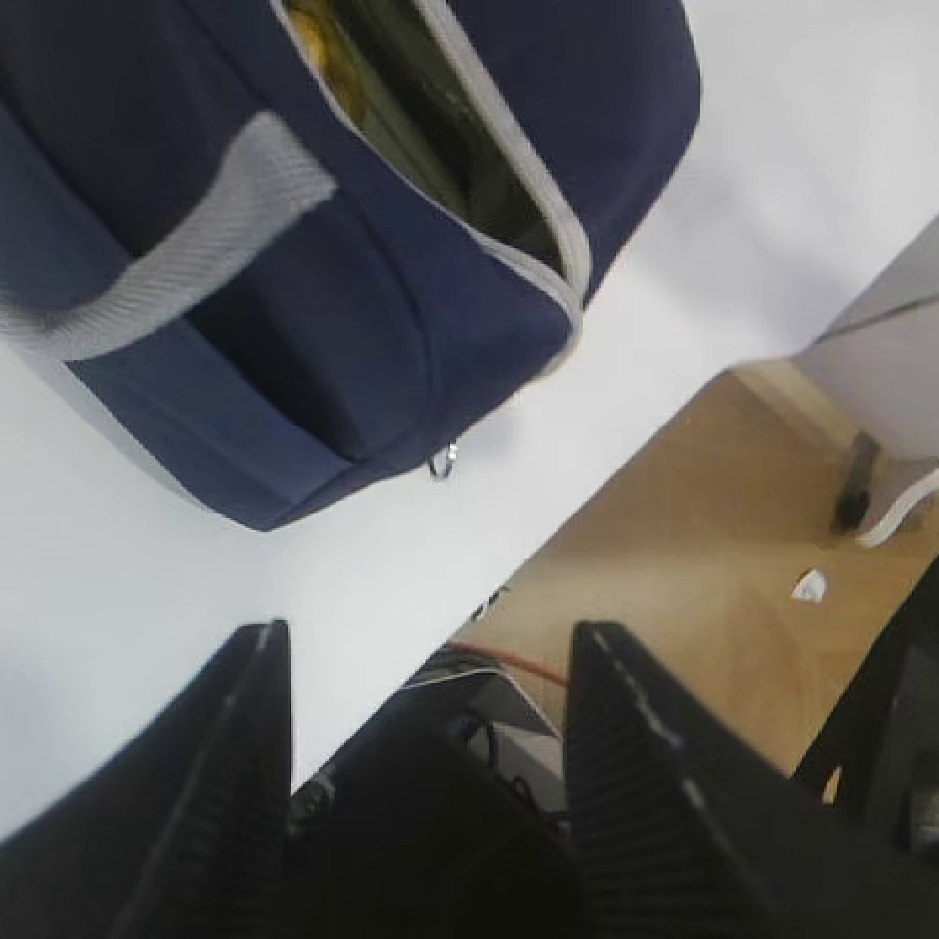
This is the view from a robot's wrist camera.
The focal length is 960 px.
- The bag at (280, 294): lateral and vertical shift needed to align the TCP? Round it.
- Go 4 cm to the left and 2 cm up.
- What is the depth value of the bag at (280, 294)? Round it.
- 25 cm from the camera.
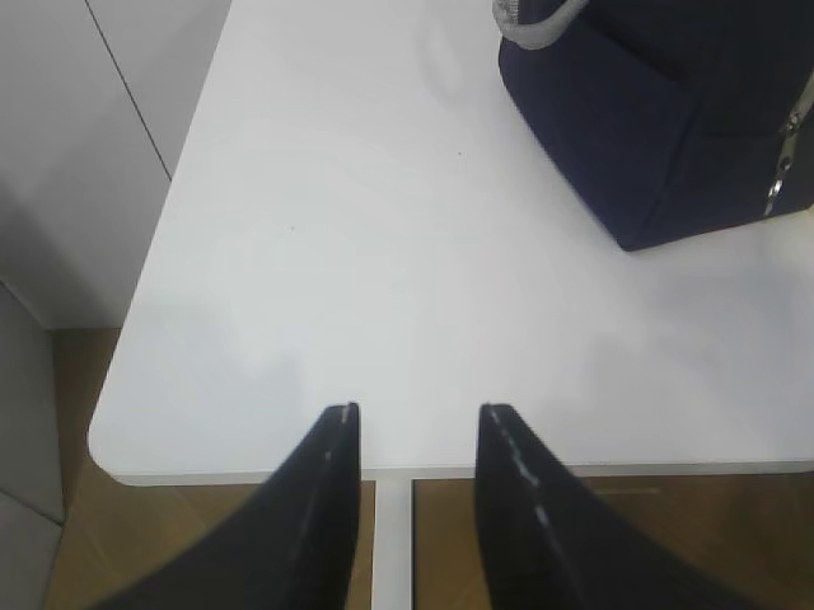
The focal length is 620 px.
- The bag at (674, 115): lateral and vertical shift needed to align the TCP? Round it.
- Go 14 cm to the right and 4 cm up.
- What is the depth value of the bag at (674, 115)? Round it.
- 34 cm from the camera.
